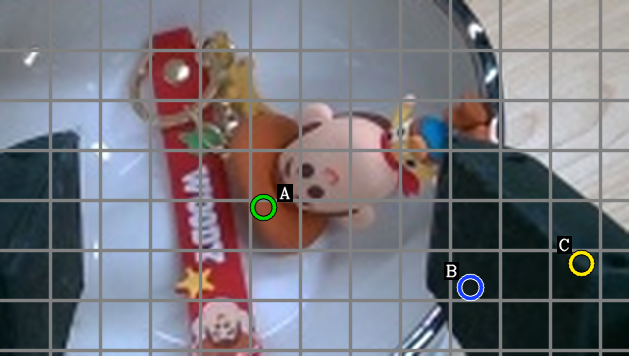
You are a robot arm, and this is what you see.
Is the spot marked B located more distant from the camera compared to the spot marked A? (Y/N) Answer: N
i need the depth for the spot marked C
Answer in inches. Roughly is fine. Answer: 3 in
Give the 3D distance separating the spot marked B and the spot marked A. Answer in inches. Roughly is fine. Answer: 5 in
